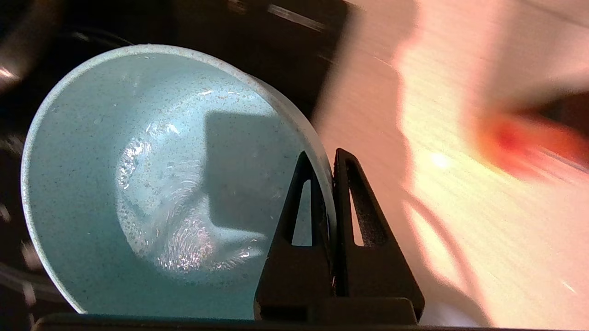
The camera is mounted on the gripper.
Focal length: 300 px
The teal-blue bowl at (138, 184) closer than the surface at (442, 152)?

Yes

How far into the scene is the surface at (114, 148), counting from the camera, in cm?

16.9 centimeters

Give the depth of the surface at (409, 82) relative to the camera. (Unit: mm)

216 millimeters

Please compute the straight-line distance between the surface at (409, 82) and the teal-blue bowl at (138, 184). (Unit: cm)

19.4 centimeters

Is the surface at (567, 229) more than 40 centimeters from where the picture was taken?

No

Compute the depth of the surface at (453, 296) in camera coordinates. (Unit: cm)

22.3 centimeters

